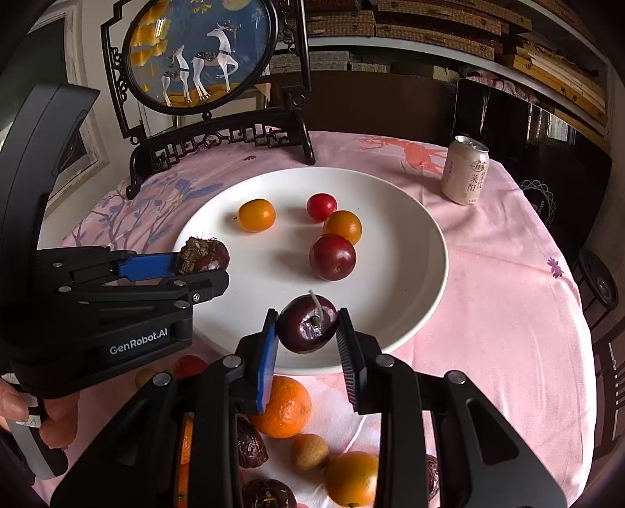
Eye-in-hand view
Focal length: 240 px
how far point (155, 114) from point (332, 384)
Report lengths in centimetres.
158.2
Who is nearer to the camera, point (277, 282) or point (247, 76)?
point (277, 282)
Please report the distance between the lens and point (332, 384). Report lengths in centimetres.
15.1
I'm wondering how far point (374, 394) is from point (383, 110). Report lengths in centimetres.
108.0
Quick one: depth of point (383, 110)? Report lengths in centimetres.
86.1
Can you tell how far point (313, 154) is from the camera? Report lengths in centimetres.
38.6
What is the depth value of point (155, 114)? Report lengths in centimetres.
103.0
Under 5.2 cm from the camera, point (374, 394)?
No
